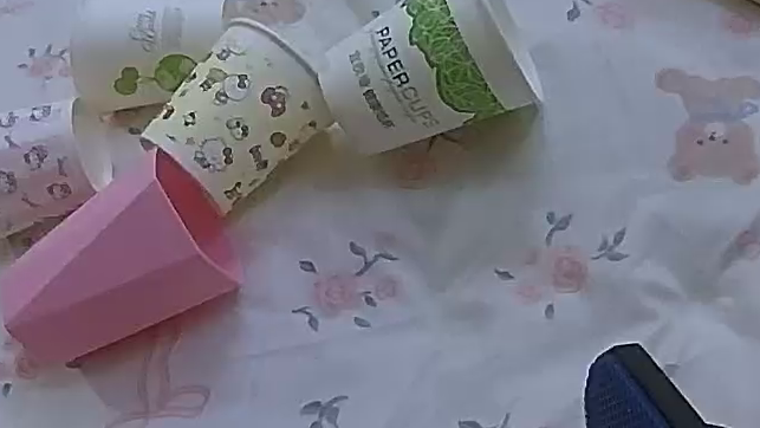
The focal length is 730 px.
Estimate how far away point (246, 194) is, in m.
0.329
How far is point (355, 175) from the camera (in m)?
0.338
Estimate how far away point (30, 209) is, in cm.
34.1
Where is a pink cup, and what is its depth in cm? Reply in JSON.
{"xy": [135, 258], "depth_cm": 27.9}
